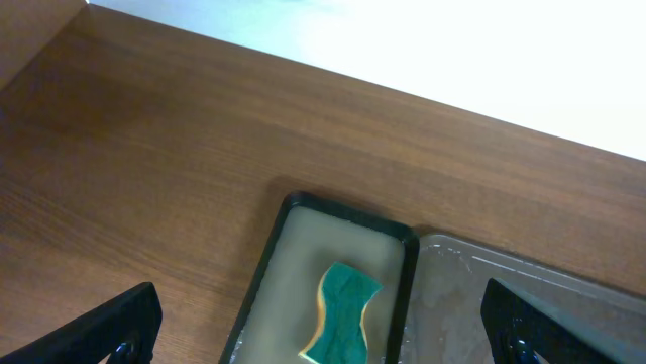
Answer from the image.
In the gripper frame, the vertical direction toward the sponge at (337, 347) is down.
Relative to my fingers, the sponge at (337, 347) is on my right.
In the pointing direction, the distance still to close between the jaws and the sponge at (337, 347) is 0.179 metres.
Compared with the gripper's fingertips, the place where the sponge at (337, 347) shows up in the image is lower.
